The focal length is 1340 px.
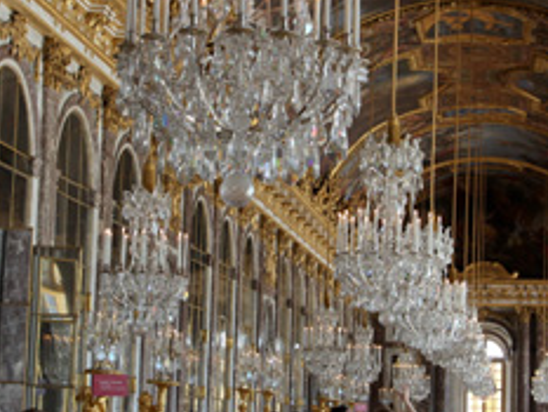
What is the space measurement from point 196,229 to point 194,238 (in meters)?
0.40

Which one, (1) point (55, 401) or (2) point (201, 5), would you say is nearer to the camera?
(2) point (201, 5)

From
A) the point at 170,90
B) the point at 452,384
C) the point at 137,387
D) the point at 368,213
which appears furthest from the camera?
the point at 452,384

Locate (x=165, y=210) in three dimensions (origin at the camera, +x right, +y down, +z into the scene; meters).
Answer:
(-1.05, 0.05, 13.05)

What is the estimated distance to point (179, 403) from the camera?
2166 centimetres

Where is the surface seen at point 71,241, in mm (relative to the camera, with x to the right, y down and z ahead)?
(-2702, 470, 17938)

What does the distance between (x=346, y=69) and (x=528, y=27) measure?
82.8ft

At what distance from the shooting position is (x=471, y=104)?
126 ft

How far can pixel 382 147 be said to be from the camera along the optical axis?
12.1 metres

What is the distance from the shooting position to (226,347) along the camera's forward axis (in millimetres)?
27291

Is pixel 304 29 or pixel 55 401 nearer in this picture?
pixel 304 29

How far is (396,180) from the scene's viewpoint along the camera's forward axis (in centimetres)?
1185

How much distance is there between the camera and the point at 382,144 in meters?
12.2

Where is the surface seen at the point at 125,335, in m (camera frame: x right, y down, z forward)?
(-1.51, 1.32, 13.70)

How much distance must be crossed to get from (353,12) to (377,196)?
5564 millimetres

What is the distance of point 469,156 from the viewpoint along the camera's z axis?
4416 cm

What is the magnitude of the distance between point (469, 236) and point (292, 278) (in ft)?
51.3

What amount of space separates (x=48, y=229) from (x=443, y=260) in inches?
222

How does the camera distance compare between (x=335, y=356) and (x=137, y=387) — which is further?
(x=335, y=356)

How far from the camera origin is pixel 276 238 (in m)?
33.4

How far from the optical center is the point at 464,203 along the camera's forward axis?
2010 inches

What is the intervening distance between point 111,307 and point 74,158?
5301 millimetres

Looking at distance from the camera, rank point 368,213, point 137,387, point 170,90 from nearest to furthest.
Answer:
point 170,90 < point 368,213 < point 137,387
